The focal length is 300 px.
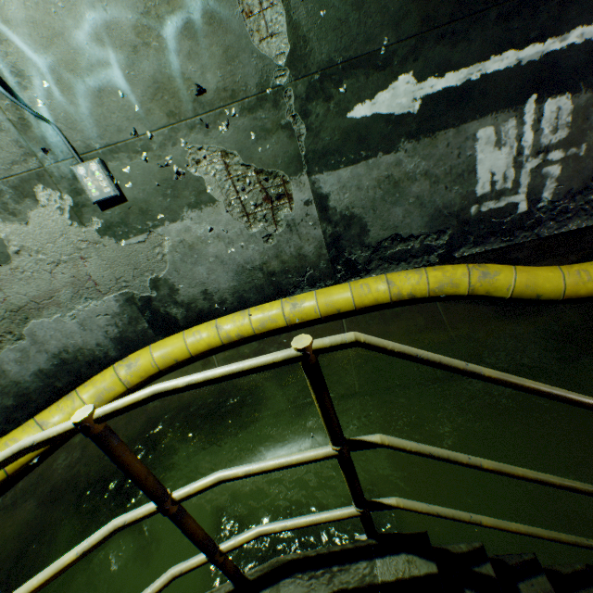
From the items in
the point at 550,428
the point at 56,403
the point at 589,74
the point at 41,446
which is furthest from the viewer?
the point at 56,403

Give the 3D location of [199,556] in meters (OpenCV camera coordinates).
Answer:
(-0.45, 1.20, 1.37)

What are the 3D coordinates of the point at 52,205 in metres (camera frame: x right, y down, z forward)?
(-2.69, -1.00, 3.26)

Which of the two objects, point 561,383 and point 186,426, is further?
point 186,426

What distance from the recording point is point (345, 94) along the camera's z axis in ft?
10.3

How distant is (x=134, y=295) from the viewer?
398cm

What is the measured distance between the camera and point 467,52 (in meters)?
2.94

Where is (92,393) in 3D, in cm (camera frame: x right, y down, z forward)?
(-256, 121, 372)

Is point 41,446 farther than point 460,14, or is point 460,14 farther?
point 460,14

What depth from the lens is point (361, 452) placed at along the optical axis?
2.88m

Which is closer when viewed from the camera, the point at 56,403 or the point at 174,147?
the point at 174,147

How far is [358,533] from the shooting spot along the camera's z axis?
2.34m

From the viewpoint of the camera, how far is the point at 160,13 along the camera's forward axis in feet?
8.36

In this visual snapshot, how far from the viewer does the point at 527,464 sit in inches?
94.3

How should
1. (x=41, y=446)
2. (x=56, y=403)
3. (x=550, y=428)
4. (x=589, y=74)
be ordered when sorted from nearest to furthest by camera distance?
(x=41, y=446) → (x=550, y=428) → (x=589, y=74) → (x=56, y=403)

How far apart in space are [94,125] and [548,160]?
501 centimetres

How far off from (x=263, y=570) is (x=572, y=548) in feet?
6.65

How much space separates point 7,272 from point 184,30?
310 cm

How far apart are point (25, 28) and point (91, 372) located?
3619 millimetres

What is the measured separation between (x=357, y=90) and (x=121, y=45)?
2255 millimetres

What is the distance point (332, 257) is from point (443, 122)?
197 cm

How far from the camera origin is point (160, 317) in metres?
4.22

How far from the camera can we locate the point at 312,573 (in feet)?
4.67
